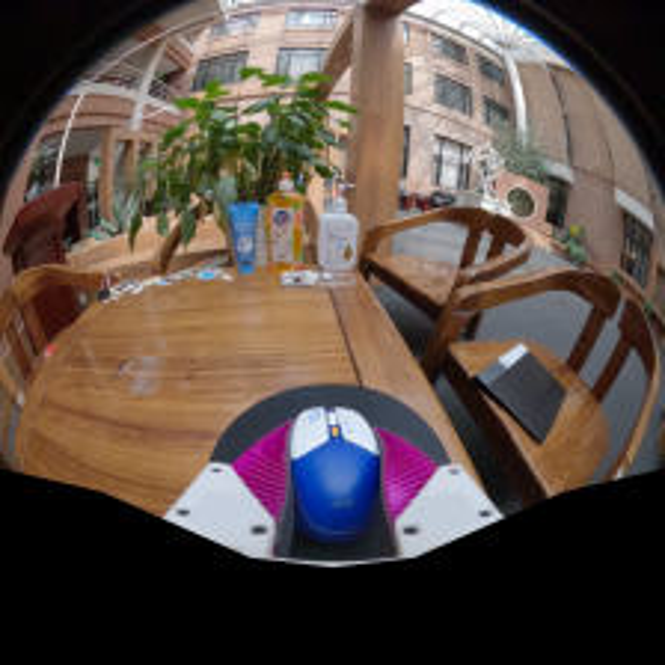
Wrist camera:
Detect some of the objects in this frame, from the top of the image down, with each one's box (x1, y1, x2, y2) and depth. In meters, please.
1. yellow liquid bottle: [267, 172, 306, 273], 0.474 m
2. white pump bottle: [318, 184, 359, 273], 0.520 m
3. blue tube: [229, 202, 258, 273], 0.488 m
4. wooden chair: [359, 208, 531, 321], 0.969 m
5. black notebook: [475, 344, 567, 442], 0.501 m
6. black round mouse pad: [211, 383, 448, 561], 0.255 m

